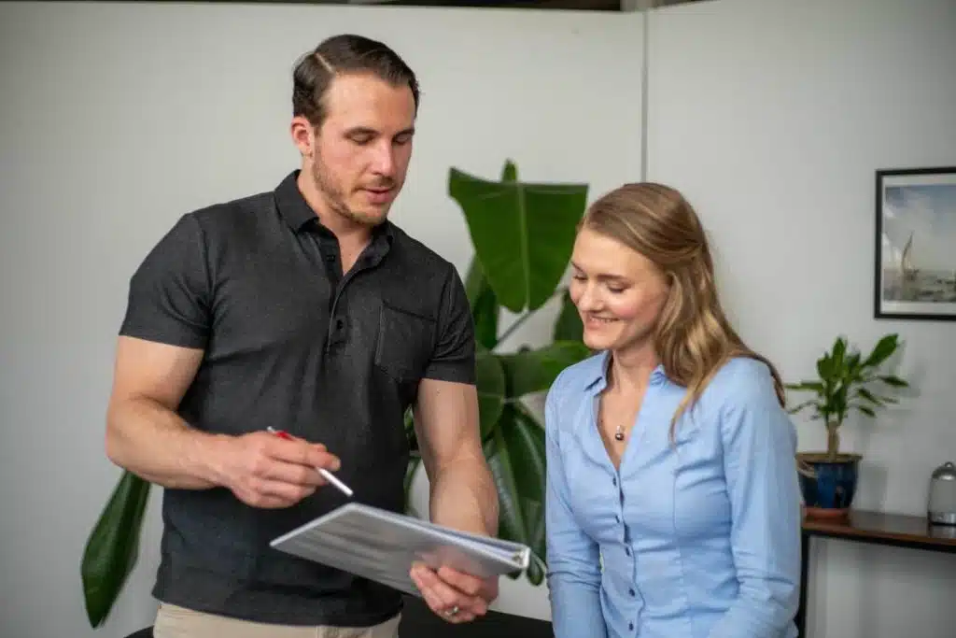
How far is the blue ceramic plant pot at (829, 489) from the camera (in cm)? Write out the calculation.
Edges: (825, 452), (826, 517)
True size ≈ 22.6 cm
Apparent size = √((826 − 825)² + (517 − 452)²) = 65 px
Focal length ≈ 1200 px
Distance = focal length × true size / apparent size = 1200 × 22.6 / 65 = 417.2 cm
